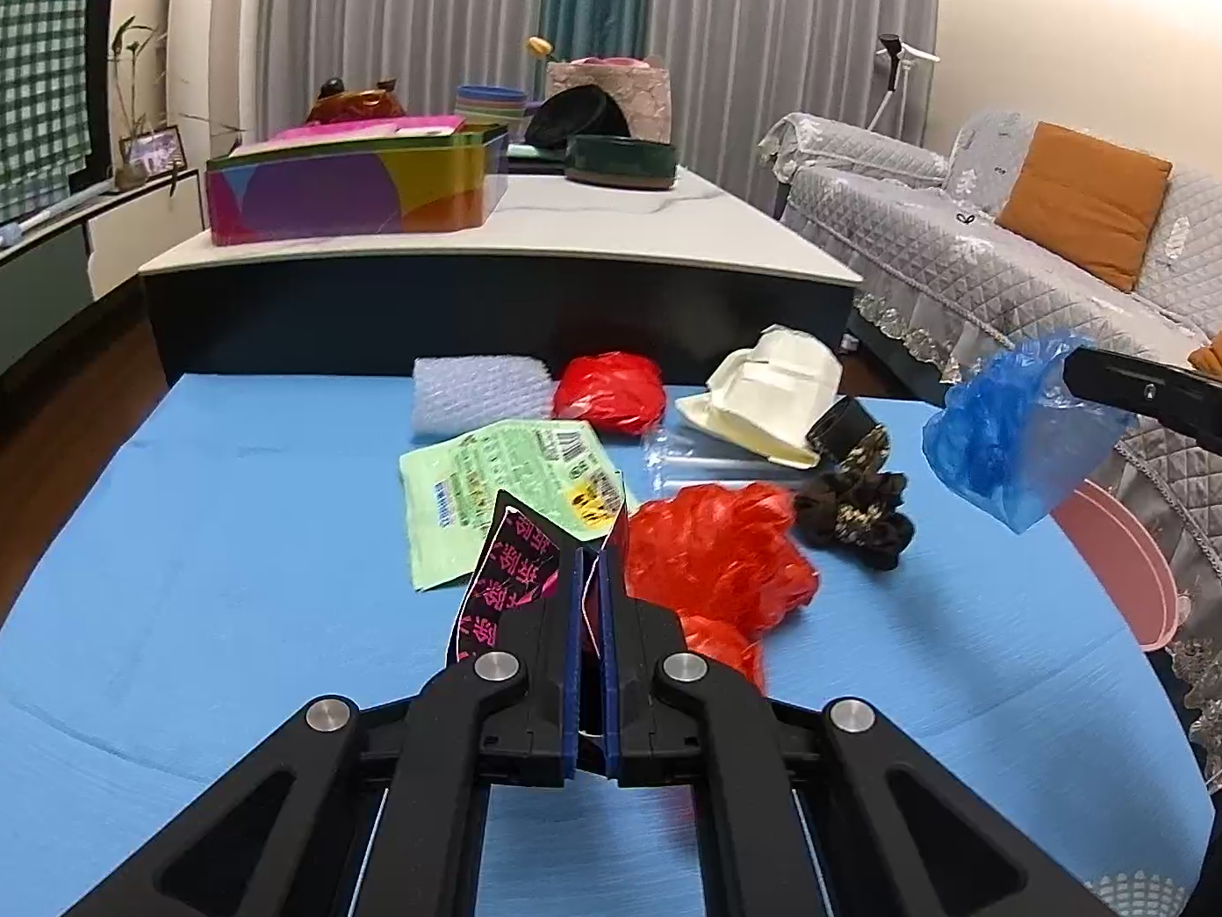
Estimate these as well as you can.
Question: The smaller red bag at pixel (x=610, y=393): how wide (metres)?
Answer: About 0.073 metres.

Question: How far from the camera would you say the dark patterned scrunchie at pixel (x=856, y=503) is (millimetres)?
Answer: I'd estimate 265 millimetres.

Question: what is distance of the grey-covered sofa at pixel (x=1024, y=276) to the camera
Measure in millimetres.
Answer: It's roughly 658 millimetres from the lens.

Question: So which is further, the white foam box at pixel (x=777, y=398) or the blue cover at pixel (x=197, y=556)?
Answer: It's the white foam box.

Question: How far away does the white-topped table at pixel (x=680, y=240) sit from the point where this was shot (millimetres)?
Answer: Around 401 millimetres.

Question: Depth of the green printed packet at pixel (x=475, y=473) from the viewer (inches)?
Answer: About 11.2 inches.

